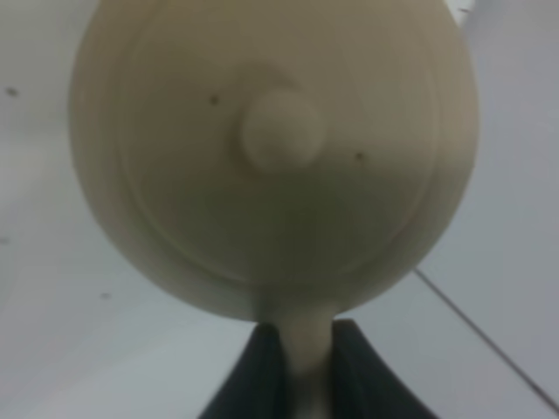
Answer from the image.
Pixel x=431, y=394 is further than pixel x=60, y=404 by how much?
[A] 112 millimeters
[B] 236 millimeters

[A] 112 millimeters

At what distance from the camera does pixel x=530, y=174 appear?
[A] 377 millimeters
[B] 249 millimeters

[A] 377 millimeters

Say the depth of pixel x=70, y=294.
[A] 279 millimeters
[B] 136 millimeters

[A] 279 millimeters

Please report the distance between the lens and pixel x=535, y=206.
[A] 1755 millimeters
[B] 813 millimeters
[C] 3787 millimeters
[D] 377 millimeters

[D] 377 millimeters

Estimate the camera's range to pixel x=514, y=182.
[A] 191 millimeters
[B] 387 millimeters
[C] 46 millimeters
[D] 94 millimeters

[B] 387 millimeters

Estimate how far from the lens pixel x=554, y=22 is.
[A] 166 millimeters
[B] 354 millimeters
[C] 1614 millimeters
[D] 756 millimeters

[B] 354 millimeters

